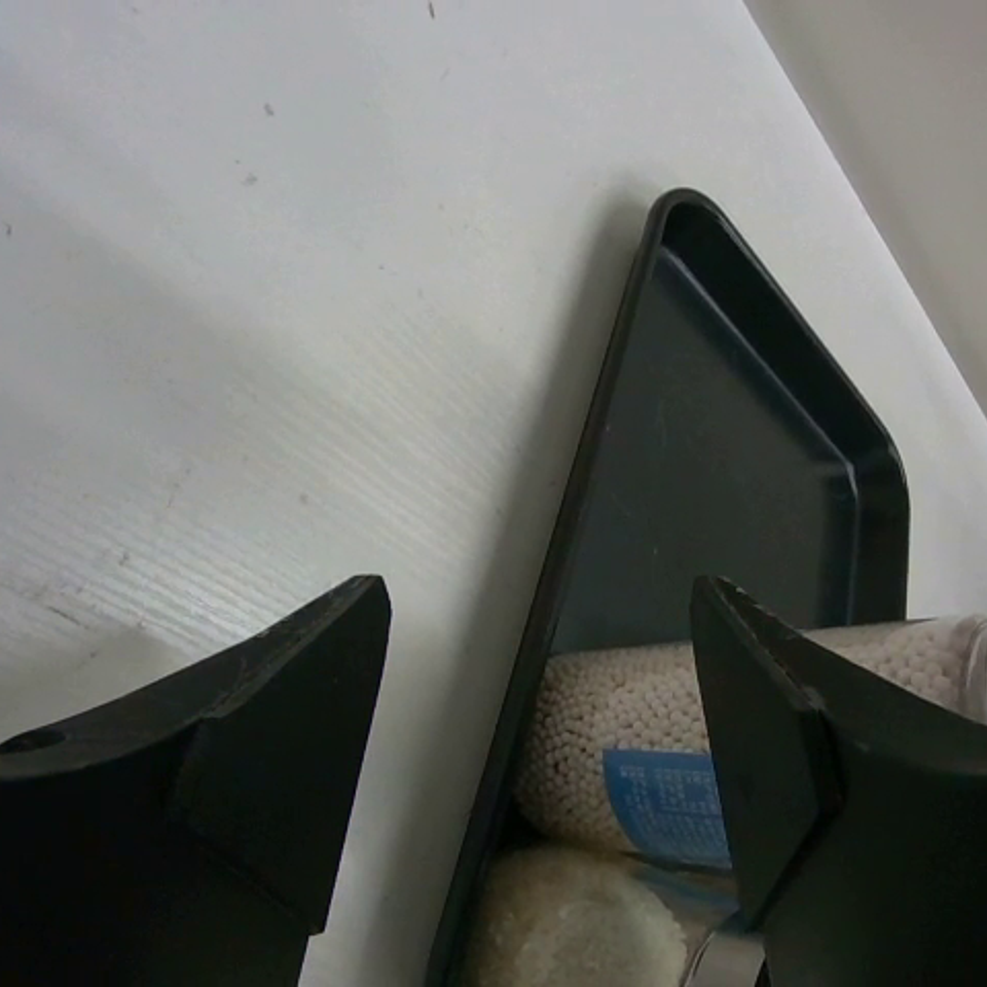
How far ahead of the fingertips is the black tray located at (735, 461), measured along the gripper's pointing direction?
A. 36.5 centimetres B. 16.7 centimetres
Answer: B.
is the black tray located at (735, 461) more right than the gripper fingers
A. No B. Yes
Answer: B.
